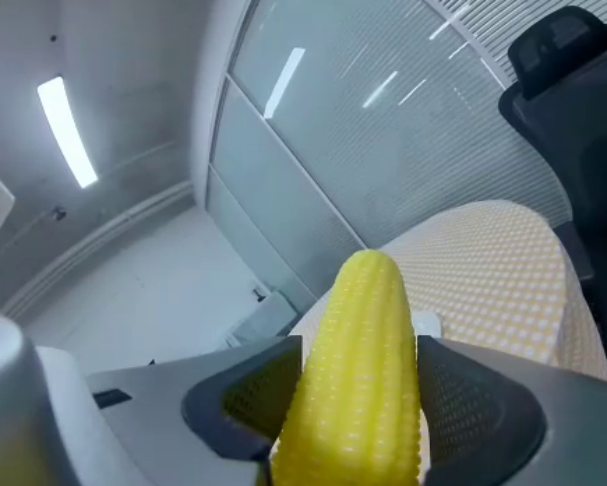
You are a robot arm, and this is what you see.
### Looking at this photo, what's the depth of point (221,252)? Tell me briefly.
Depth: 318.3cm.

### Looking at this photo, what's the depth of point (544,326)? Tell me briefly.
Depth: 13.8cm.

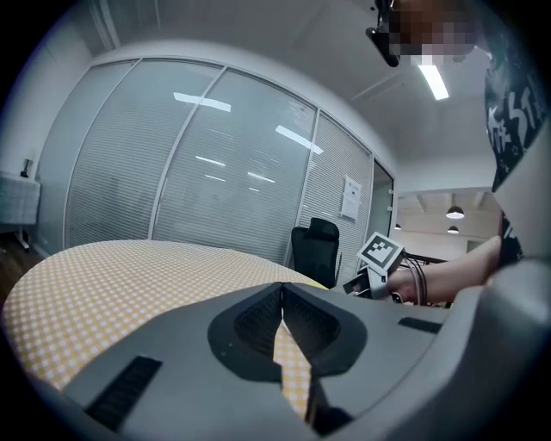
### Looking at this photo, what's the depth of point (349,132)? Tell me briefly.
Depth: 139.4cm.

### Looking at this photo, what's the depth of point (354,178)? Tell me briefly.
Depth: 144.5cm.

